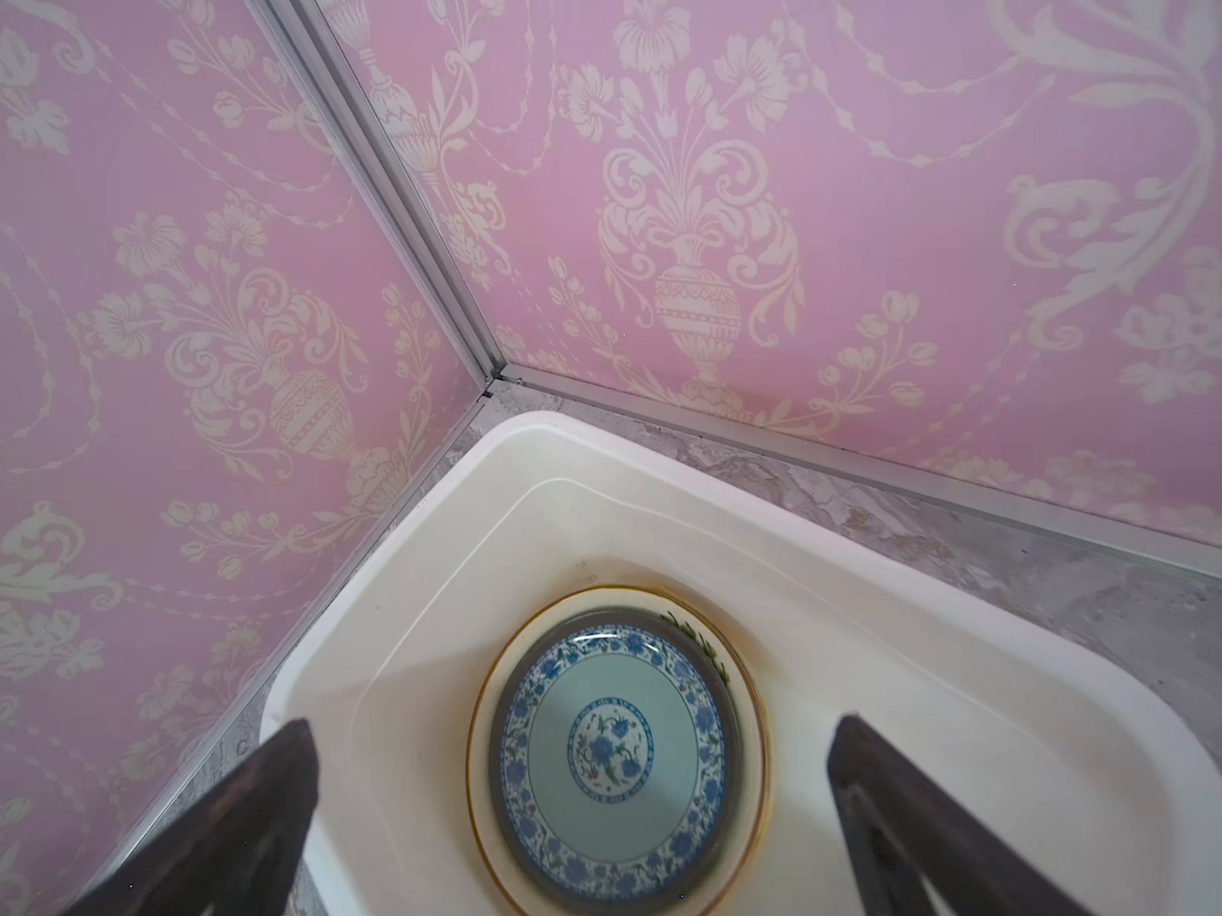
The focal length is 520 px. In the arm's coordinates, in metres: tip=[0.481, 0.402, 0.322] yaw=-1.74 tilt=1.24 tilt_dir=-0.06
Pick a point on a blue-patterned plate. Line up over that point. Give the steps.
Blue-patterned plate: pixel (614, 747)
Spot straight below the gripper: (717, 888)
Gap right in the picture ≈ -0.050 m
Gap up in the picture ≈ 0.067 m
Picture right, in the arm's axes = (cos(yaw), sin(yaw)) = (cos(-1.74), sin(-1.74)) = (-0.168, -0.986)
Picture up, in the arm's axes = (-sin(yaw), cos(yaw)) = (0.986, -0.168)
Move = gap right * picture right + gap up * picture up = -0.050 * (-0.168, -0.986) + 0.067 * (0.986, -0.168) = (0.074, 0.038) m
Target = tip + move = (0.481, 0.402) + (0.074, 0.038) = (0.555, 0.440) m
Length of the move = sqrt(0.074^2 + 0.038^2) = 0.083 m
Lined up already (within 0.02 m)? 0.083 >= 0.02, so no
